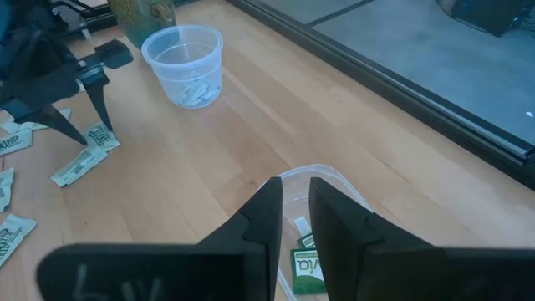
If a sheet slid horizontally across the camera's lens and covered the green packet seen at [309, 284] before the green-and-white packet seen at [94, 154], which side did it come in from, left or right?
Right
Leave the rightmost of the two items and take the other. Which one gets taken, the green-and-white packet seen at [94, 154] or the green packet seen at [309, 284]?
The green-and-white packet
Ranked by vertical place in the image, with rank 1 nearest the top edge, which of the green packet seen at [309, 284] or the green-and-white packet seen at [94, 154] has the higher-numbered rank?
The green packet
